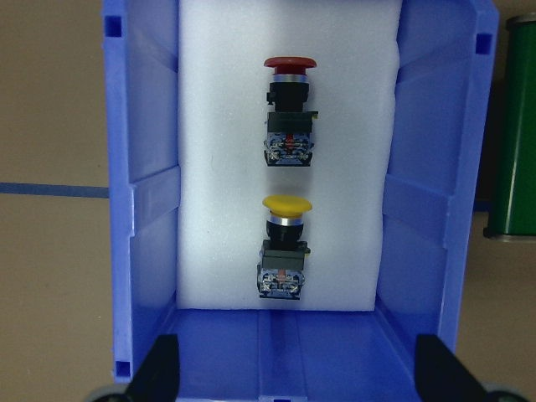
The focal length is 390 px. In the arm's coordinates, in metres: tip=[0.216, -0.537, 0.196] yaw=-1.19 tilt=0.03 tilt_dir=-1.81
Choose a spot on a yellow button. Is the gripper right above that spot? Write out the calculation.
Yellow button: pixel (283, 205)
Where the gripper would land: (283, 254)
Offset right in the picture ≈ 0.001 m
Offset up in the picture ≈ 0.037 m
Picture right, in the arm's axes = (cos(yaw), sin(yaw)) = (cos(-1.19), sin(-1.19)) = (0.372, -0.928)
Picture up, in the arm's axes = (-sin(yaw), cos(yaw)) = (0.928, 0.372)
Move = offset right × picture right + offset up × picture up = 0.001 × (0.372, -0.928) + 0.037 × (0.928, 0.372) = (0.035, 0.013) m
New position = tip + move = (0.216, -0.537) + (0.035, 0.013) = (0.251, -0.524) m
Distance to move = √(0.035² + 0.013²) = 0.037 m
Lined up (within 0.02 m)? 0.037 ≥ 0.02, so no
